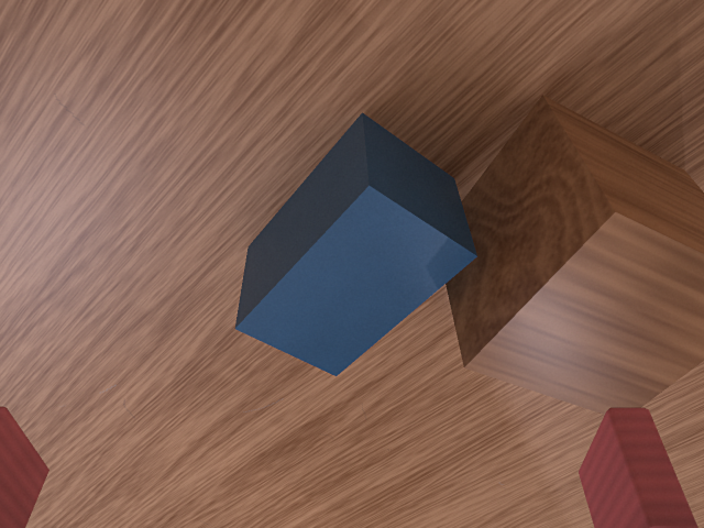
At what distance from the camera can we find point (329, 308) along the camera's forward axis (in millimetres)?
147

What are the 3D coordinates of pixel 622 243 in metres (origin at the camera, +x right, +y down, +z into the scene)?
(0.052, -0.004, 0.115)

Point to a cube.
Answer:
(597, 267)

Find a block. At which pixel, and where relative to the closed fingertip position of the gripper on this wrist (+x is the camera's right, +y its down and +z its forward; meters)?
(353, 250), offset (0.009, -0.036, 0.024)

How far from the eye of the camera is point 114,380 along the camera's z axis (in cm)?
21.4

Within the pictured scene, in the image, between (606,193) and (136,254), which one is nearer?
(606,193)

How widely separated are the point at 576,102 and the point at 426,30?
0.043 m

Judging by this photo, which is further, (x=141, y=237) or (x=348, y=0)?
(x=141, y=237)

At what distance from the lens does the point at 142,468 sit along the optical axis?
0.826 ft

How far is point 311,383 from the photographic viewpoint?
21.8cm

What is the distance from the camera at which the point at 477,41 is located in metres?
0.138

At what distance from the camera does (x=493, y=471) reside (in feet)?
0.858

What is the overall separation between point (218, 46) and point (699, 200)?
121mm

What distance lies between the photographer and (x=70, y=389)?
0.217 m

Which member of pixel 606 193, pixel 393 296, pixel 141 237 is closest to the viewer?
pixel 606 193

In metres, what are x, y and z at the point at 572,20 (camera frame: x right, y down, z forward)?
(0.050, -0.055, 0.136)

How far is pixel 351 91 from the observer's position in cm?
14.5

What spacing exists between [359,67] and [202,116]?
40 millimetres

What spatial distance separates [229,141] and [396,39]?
4.9cm
